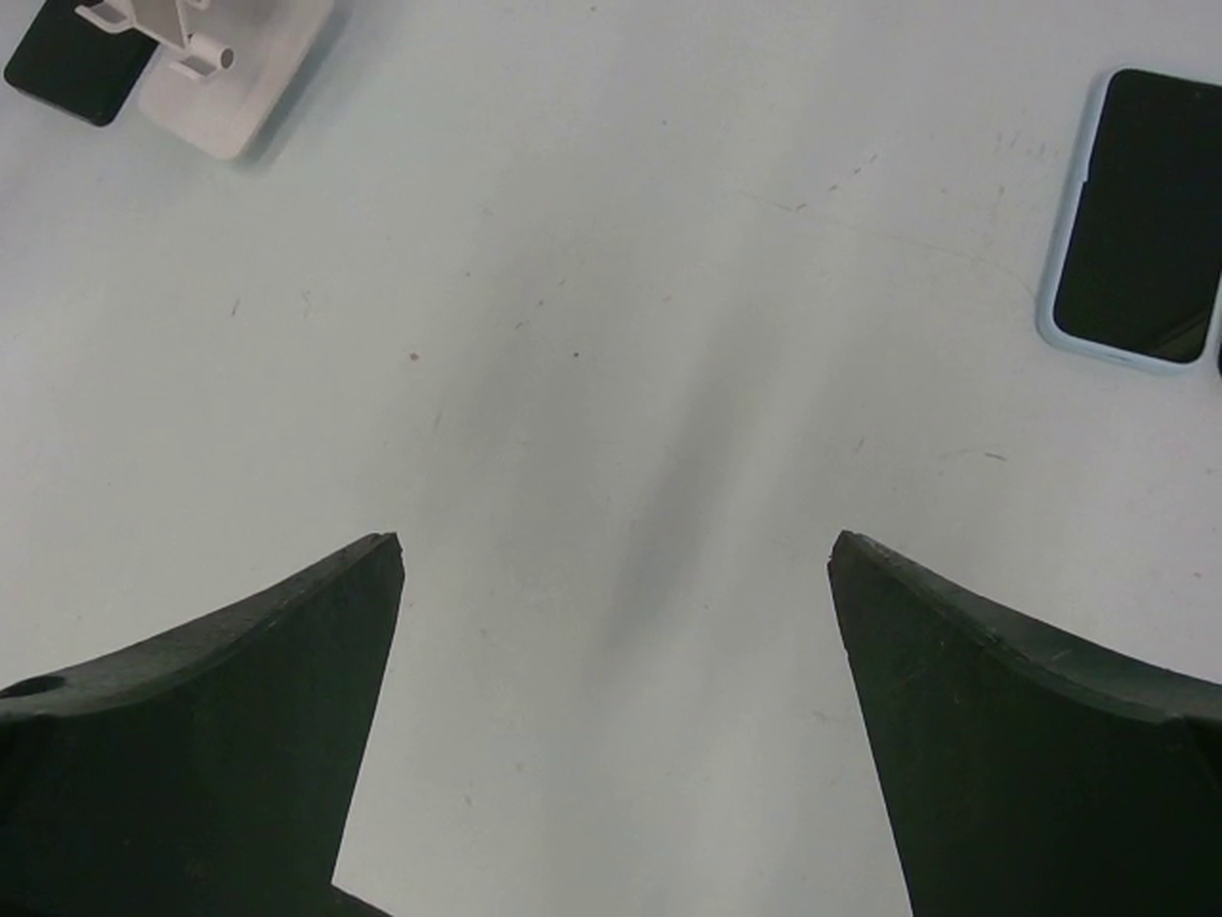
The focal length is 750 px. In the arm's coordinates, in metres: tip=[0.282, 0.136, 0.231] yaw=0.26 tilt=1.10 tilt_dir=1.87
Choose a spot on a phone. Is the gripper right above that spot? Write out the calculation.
Phone: at (1142, 214)
Spot straight below the gripper: (657, 593)
Error right in the picture ~ 0.238 m
Error up in the picture ~ 0.175 m
Picture right, in the arm's axes = (cos(yaw), sin(yaw)) = (cos(0.26), sin(0.26)) = (0.966, 0.257)
Picture up, in the arm's axes = (-sin(yaw), cos(yaw)) = (-0.257, 0.966)
Move = error right * picture right + error up * picture up = 0.238 * (0.966, 0.257) + 0.175 * (-0.257, 0.966) = (0.185, 0.230) m
New position = tip + move = (0.282, 0.136) + (0.185, 0.230) = (0.467, 0.366) m
Length of the move = sqrt(0.185**2 + 0.230**2) = 0.295 m
Lined up (within 0.02 m)? 0.295 >= 0.02, so no
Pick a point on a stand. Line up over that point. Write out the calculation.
Stand: at (230, 86)
Spot straight below the gripper: (657, 593)
Error right in the picture ~ -0.221 m
Error up in the picture ~ 0.267 m
Picture right, in the arm's axes = (cos(yaw), sin(yaw)) = (cos(0.26), sin(0.26)) = (0.966, 0.257)
Picture up, in the arm's axes = (-sin(yaw), cos(yaw)) = (-0.257, 0.966)
Move = error right * picture right + error up * picture up = -0.221 * (0.966, 0.257) + 0.267 * (-0.257, 0.966) = (-0.282, 0.201) m
New position = tip + move = (0.282, 0.136) + (-0.282, 0.201) = (0.000, 0.337) m
Length of the move = sqrt((-0.282)**2 + 0.201**2) = 0.346 m
Lined up to begin with (within 0.02 m)? 0.346 >= 0.02, so no
